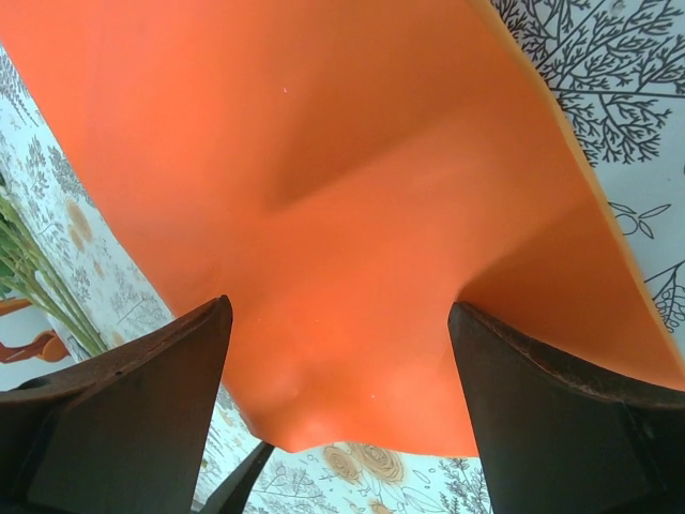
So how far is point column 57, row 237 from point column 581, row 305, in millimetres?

504 mm

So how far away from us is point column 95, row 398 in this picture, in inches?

2.7 in

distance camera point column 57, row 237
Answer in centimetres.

45.1 cm

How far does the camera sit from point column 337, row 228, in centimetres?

16.2 cm

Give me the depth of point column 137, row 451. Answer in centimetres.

8.4 cm

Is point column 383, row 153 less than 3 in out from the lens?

nope

